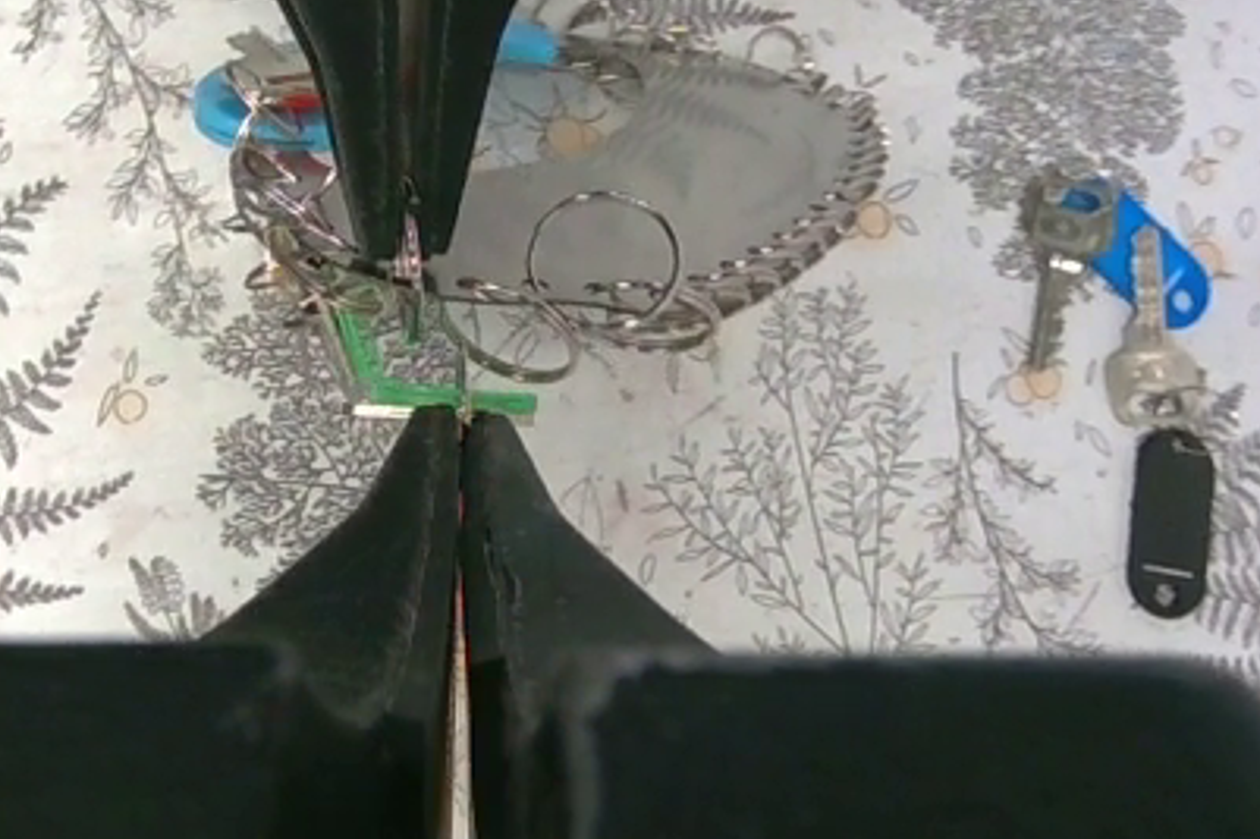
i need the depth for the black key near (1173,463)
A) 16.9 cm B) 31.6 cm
B
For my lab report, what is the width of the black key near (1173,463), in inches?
0.8 in
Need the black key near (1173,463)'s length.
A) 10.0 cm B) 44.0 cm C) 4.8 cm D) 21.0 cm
C
